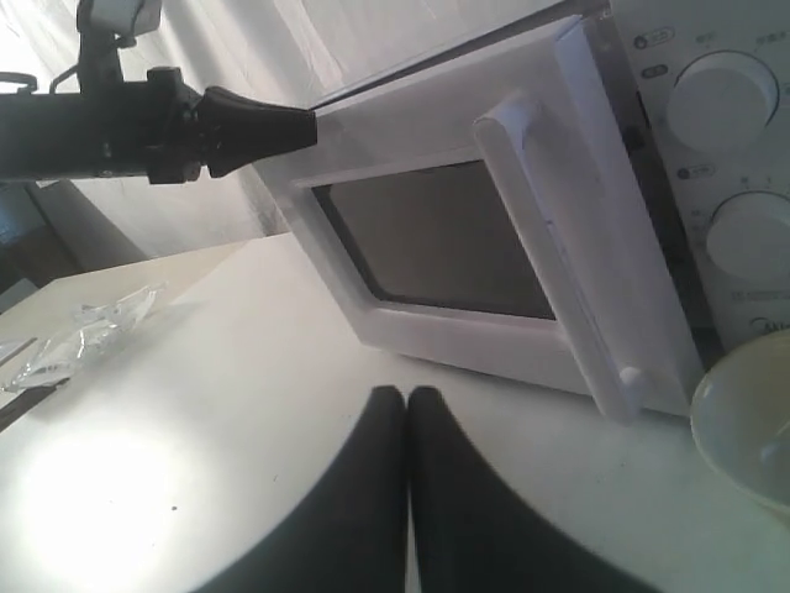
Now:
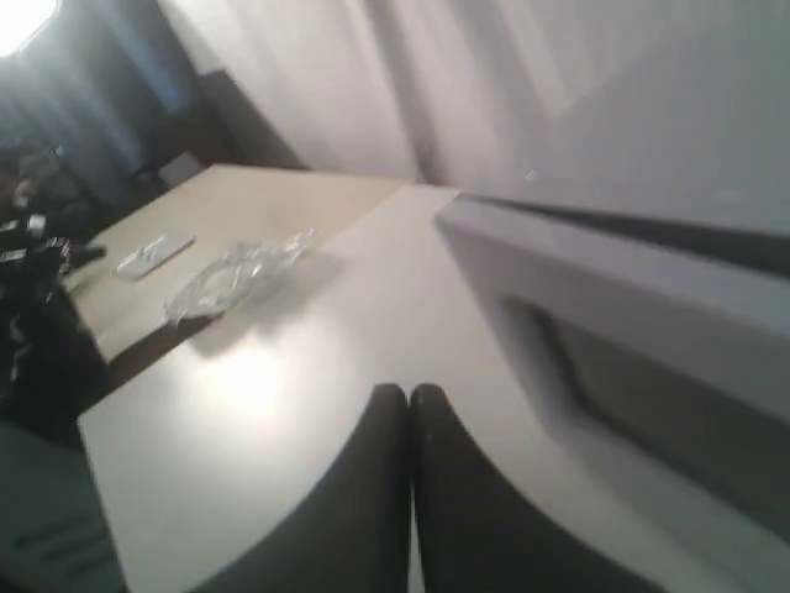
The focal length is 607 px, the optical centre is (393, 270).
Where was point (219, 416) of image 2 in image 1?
[69, 445]
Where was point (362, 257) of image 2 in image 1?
[209, 300]
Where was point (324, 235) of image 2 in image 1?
[171, 297]
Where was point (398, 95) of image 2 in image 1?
hidden
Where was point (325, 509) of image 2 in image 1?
on the gripper
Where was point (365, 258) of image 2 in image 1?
[212, 300]
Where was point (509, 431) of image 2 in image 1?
[338, 358]
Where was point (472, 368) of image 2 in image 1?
[308, 334]
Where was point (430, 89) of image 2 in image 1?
hidden
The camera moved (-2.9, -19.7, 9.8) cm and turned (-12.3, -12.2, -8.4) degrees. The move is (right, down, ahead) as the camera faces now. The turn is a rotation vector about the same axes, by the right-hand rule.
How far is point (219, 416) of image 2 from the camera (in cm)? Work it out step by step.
Same point in image 1: (69, 445)
Lens distortion: small
With the camera's turn undone = (69, 445) rotated by (12.3, 12.2, 8.4) degrees = (217, 267)
Shift in y = 267 - 416 = -149 px
Pixels from centre = 267 - 270 = -3 px
Depth = (focal length · move down - pixels from centre · move ahead) / shift = (607 · (-19.7) - (-3) · 9.8) / (-149) = (-11957.9 - (-29.4)) / (-149) = -11928.5 / (-149) = 80.1 cm
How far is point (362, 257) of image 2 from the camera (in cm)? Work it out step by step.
Same point in image 1: (209, 300)
Lens distortion: small
With the camera's turn undone = (209, 300) rotated by (12.3, 12.2, 8.4) degrees = (349, 153)
Shift in y = 153 - 257 = -104 px
Pixels from centre = 153 - 270 = -117 px
Depth = (focal length · move down - pixels from centre · move ahead) / shift = (607 · (-19.7) - (-117) · 9.8) / (-104) = (-11957.9 - (-1146.6)) / (-104) = -10811.3 / (-104) = 104.0 cm
